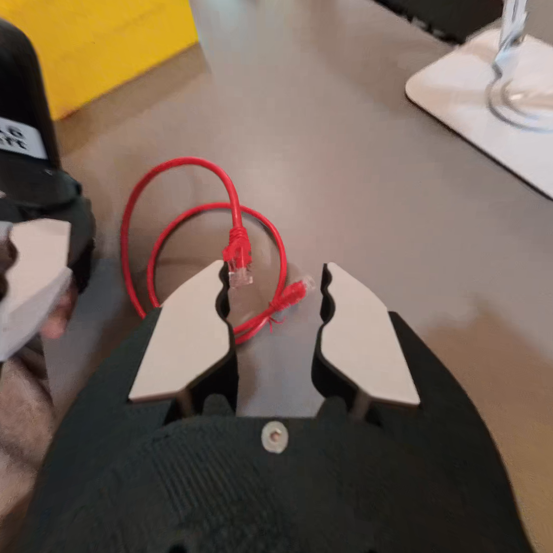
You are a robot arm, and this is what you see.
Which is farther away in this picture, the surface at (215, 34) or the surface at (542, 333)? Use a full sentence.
For the surface at (215, 34) versus the surface at (542, 333), the deeper object is the surface at (215, 34).

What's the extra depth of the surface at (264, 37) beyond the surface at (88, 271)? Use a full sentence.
The range offset of the surface at (264, 37) beyond the surface at (88, 271) is 6.6 inches.

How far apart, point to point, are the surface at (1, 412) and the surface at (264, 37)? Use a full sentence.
A string stretched from the surface at (1, 412) to the surface at (264, 37) would measure 21.9 inches.

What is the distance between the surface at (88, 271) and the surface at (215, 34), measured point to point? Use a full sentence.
A straight line from the surface at (88, 271) to the surface at (215, 34) would be 16.7 inches long.

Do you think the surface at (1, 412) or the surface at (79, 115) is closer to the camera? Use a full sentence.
Comparing how far the surface at (1, 412) and the surface at (79, 115) are from the camera, the nearer is the surface at (1, 412).

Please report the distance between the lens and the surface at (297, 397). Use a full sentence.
From the lens, the surface at (297, 397) is about 7.3 inches away.

